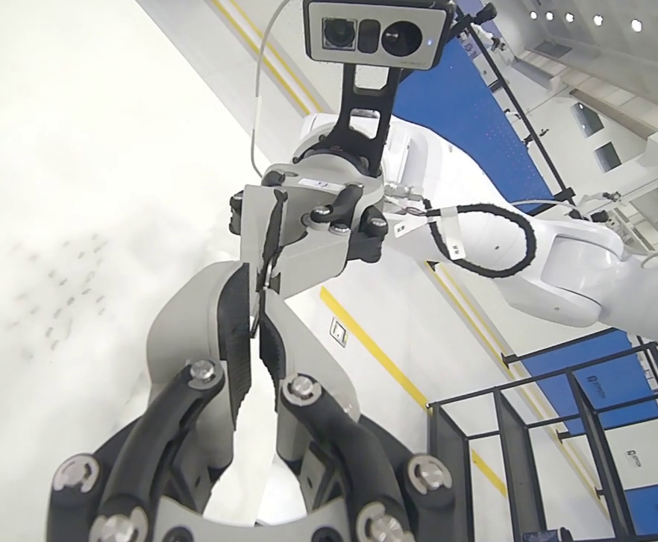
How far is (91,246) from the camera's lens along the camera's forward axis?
0.27 meters

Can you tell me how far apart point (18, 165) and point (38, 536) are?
0.892 ft

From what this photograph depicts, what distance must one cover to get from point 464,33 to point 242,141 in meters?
2.59

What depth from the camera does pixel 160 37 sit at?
505mm

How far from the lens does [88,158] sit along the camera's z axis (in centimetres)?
30.9

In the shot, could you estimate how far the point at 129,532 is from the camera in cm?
4.9

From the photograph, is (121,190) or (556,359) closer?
(121,190)

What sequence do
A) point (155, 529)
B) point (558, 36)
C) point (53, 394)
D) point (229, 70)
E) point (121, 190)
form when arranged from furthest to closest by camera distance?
point (558, 36)
point (229, 70)
point (121, 190)
point (53, 394)
point (155, 529)

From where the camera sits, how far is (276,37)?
2.73 meters

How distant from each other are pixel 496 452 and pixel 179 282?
333.5 centimetres

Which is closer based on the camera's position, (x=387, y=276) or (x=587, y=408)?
(x=587, y=408)

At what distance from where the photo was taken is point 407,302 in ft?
9.43

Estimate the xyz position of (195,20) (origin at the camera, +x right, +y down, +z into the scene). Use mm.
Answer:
(-817, -1561, 2156)

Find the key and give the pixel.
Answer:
(264, 290)

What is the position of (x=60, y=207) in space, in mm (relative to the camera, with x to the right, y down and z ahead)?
(-223, -55, 264)

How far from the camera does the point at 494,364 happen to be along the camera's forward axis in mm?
4123

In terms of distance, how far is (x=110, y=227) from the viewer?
297mm
